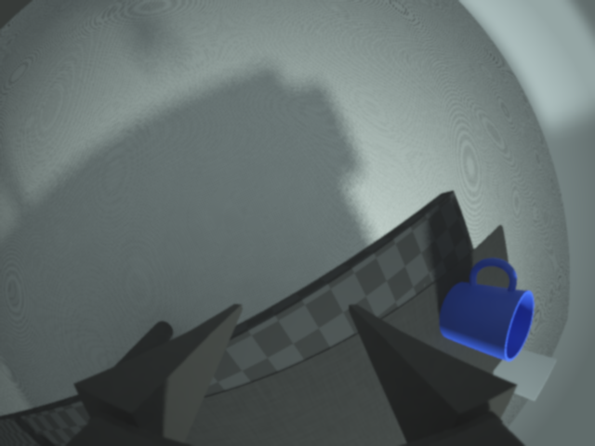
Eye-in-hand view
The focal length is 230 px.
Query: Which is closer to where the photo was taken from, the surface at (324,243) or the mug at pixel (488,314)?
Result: mug at pixel (488,314)
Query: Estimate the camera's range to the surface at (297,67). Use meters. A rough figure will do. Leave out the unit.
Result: 1.09
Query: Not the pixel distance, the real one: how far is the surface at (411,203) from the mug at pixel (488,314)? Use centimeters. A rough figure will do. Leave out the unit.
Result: 110
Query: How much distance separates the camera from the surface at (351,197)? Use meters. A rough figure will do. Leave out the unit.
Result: 1.09
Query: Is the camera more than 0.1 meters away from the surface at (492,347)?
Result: Yes.
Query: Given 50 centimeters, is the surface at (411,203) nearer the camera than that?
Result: No.
